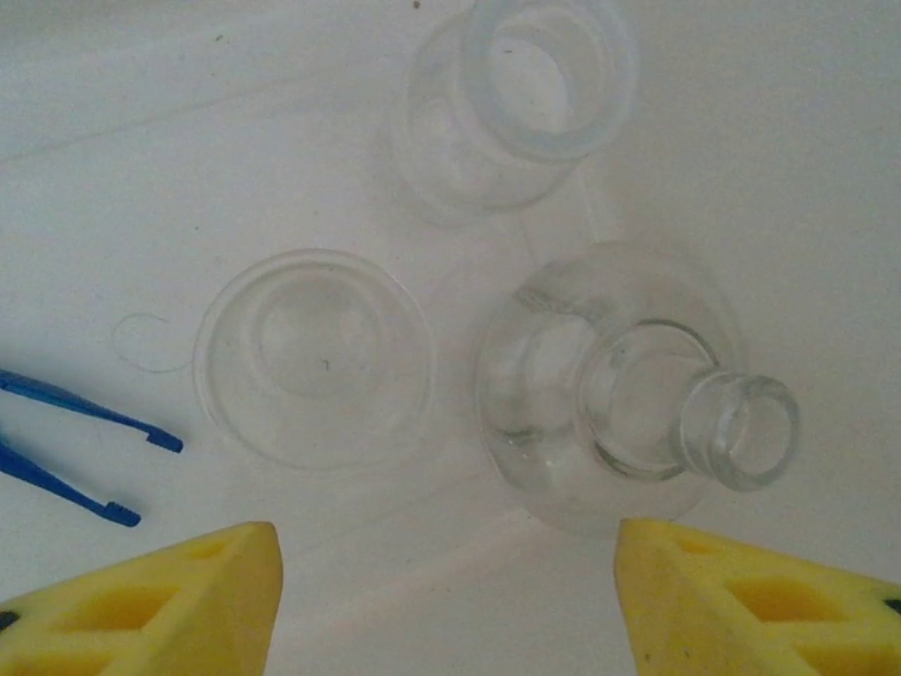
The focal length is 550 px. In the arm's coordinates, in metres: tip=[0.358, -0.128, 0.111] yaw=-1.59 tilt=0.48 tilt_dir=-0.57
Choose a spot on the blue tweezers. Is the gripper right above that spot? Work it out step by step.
Blue tweezers: at (23, 386)
Spot straight below the gripper: (371, 436)
Offset right in the picture ≈ -0.096 m
Offset up in the picture ≈ 0.021 m
Picture right, in the arm's axes = (cos(yaw), sin(yaw)) = (cos(-1.59), sin(-1.59)) = (-0.019, -1.000)
Picture up, in the arm's axes = (-sin(yaw), cos(yaw)) = (1.000, -0.019)
Move = offset right × picture right + offset up × picture up = -0.096 × (-0.019, -1.000) + 0.021 × (1.000, -0.019) = (0.023, 0.096) m
Goal = tip + move = (0.358, -0.128) + (0.023, 0.096) = (0.381, -0.032) m
Distance to move = √(0.023² + 0.096²) = 0.099 m
Lined up (within 0.02 m)? 0.099 ≥ 0.02, so no
